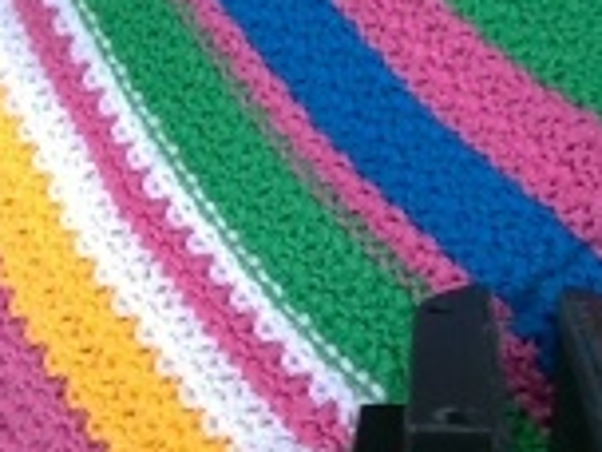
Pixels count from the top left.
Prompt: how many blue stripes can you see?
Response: there's one blue stripe.

Prompt: Is the gap between the camera and the spot near column 390, row 77 smaller than 7 cm?
Response: No

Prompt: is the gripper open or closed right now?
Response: it's open, with a gap between the two black fingers.

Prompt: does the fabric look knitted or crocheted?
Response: yes, it does

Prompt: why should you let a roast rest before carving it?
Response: resting helps the meat hold onto its juices when you slice it.

Prompt: Which object has the greater depth, the point at column 433, row 243 or the point at column 227, row 113?
Response: point at column 227, row 113

